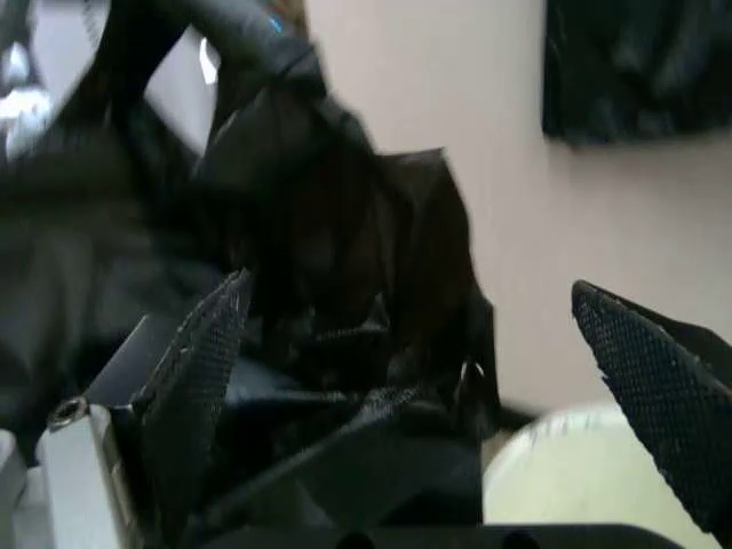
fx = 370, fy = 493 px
The camera is separated from pixel column 588, row 225 by 51 centimetres.
Pixel column 563, row 127 appears at a camera distance of 47 centimetres.
Between pixel column 621, row 477 and pixel column 650, row 238, the one that lies farther from the camera is pixel column 650, row 238.
Pixel column 374, row 86 appears at a camera distance of 65 centimetres.
Measured from the camera, pixel column 477, row 73 is 54 centimetres away.
From the viewpoint of this photo, pixel column 118, row 98 is 22 centimetres away.
The segment joining pixel column 650, row 238 and pixel column 477, row 73 has a length of 28 centimetres.
